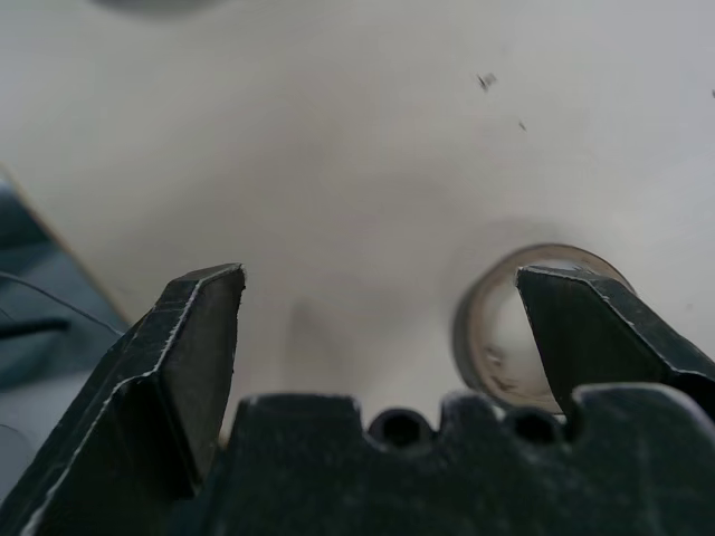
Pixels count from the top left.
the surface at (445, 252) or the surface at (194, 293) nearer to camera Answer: surface at (194, 293)
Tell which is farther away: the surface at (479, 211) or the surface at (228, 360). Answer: surface at (479, 211)
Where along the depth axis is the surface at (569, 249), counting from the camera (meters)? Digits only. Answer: 0.145
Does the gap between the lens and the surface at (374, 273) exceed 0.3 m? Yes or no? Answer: no
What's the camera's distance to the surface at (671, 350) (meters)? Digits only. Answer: 0.063
